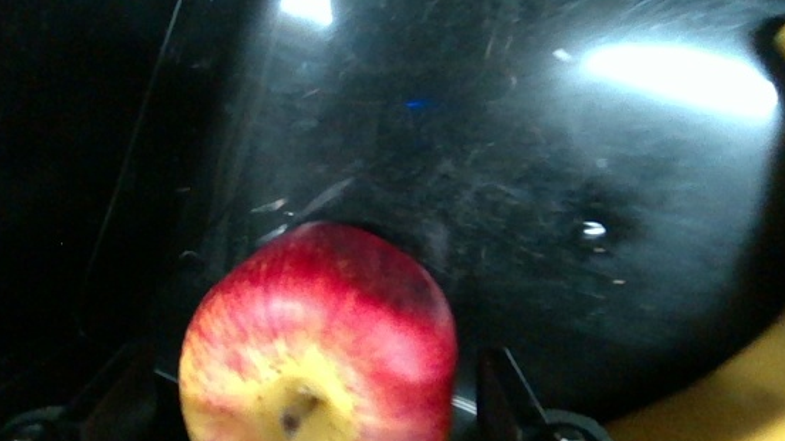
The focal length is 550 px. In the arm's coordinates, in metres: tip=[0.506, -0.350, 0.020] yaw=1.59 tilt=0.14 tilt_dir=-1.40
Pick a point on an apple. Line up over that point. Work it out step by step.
Apple: pixel (320, 358)
Spot straight below the gripper: (316, 381)
Error right in the image ≈ 0.010 m
Error up in the image ≈ 0.027 m
Image right, in the arm's axes = (cos(yaw), sin(yaw)) = (cos(1.59), sin(1.59)) = (-0.019, 1.000)
Image up, in the arm's axes = (-sin(yaw), cos(yaw)) = (-1.000, -0.019)
Move = error right × image right + error up × image up = 0.010 × (-0.019, 1.000) + 0.027 × (-1.000, -0.019) = (-0.027, 0.009) m
Target = tip + move = (0.506, -0.350) + (-0.027, 0.009) = (0.479, -0.341) m
Length of the move = √((-0.027)² + 0.009²) = 0.028 m
Lined up already (within 0.02 m)? 0.028 ≥ 0.02, so no
